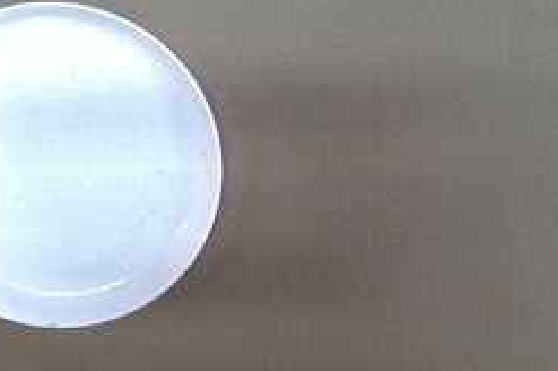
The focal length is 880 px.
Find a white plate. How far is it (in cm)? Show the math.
Position in the image: (53, 154)
Edge pixels: (54, 3), (54, 324)
Apparent span = 324 - 3 = 321 px
True span ≈ 18.3 cm
Depth = focal length × true span / apparent span = 880 × 18.3 / 321 = 50.2 cm
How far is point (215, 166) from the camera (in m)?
0.486
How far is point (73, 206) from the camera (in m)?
0.508
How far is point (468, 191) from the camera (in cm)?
50.7
